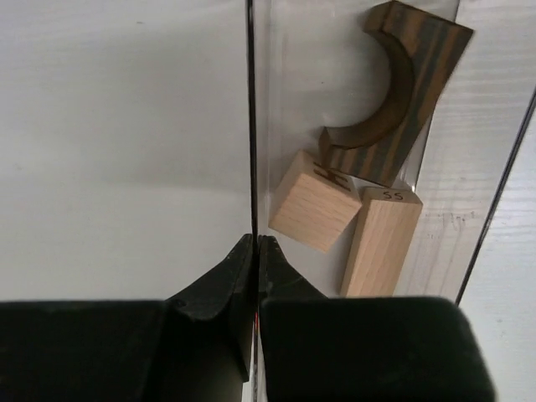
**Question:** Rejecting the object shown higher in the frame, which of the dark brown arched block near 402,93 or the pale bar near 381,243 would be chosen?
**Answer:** the pale bar

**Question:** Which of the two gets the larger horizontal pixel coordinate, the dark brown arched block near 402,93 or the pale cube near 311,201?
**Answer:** the dark brown arched block

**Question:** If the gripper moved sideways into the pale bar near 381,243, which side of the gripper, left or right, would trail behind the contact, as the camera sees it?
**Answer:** left

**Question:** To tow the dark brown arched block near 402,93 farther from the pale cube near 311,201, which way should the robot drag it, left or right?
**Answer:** right

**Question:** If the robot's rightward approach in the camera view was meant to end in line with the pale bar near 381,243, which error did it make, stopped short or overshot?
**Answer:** stopped short

